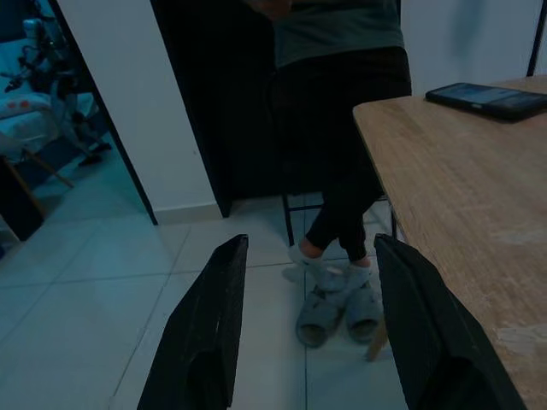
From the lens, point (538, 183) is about 31.6 centimeters away.
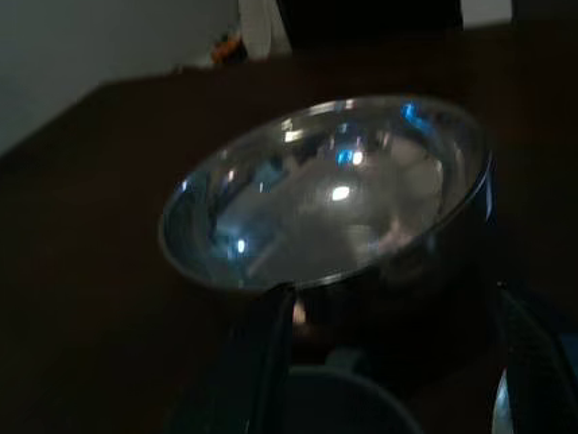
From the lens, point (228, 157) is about 33.1 centimeters away.
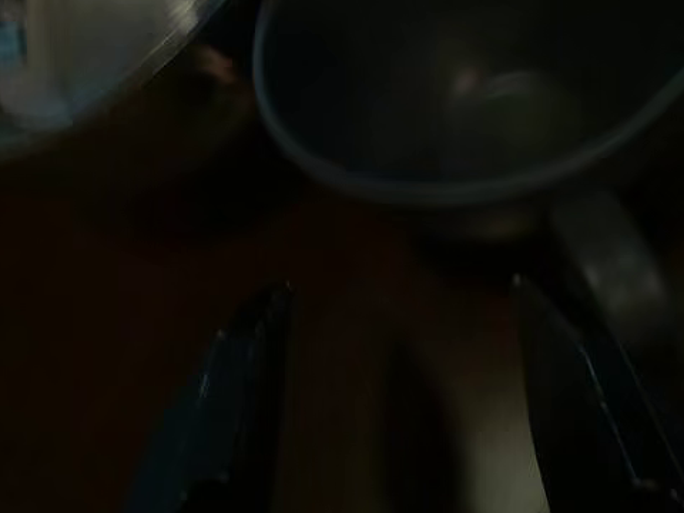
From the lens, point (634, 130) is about 8.9 centimeters away.
